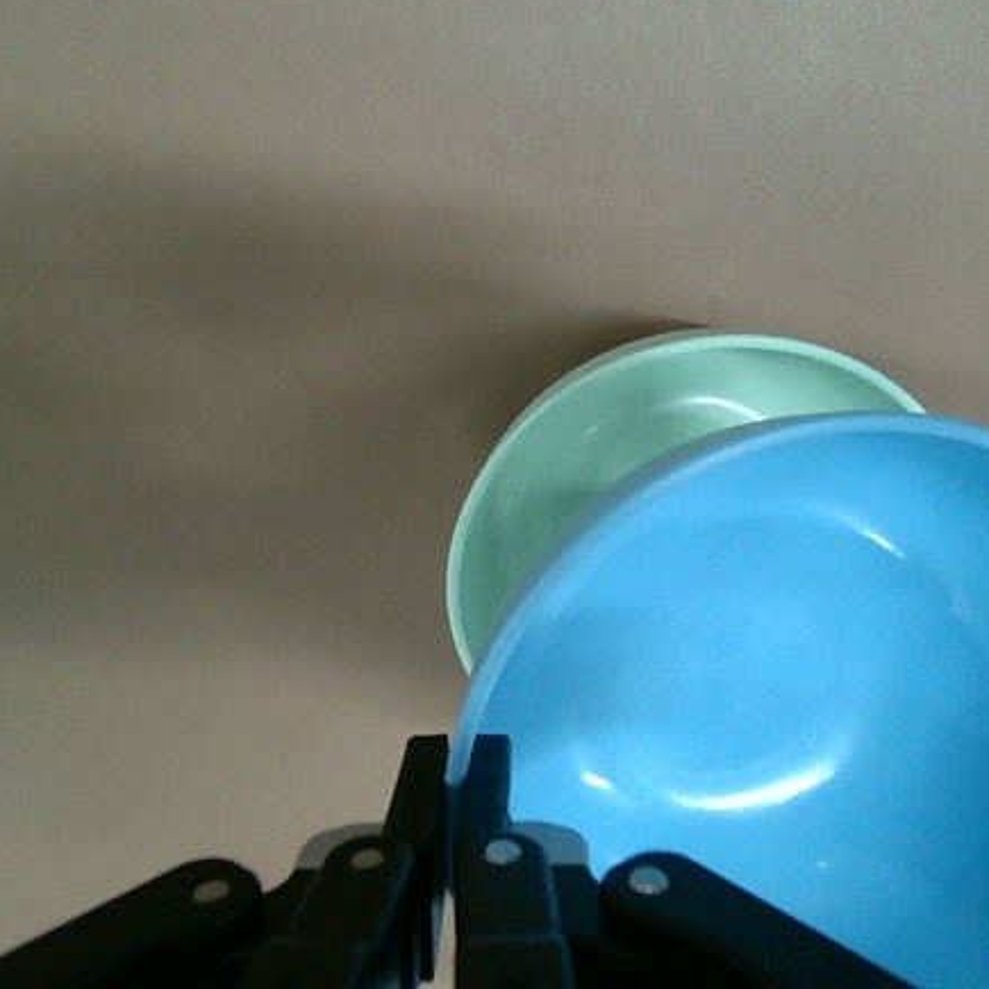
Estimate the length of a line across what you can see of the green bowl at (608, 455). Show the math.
True size ≈ 11.0 cm
Opposite edges: (448, 563), (823, 348)
Apparent size = √((823 − 448)² + (563 − 348)²) = 432 px
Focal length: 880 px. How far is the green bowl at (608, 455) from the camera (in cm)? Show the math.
Distance = focal length × true size / apparent size = 880 × 11.0 / 432 = 22.4 cm
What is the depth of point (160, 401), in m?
0.256
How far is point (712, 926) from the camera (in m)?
0.100
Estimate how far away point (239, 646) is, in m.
0.291
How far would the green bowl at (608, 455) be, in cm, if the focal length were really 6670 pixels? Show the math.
Distance = focal length × true size / apparent size = 6670 × 11.0 / 432 = 169.8 cm
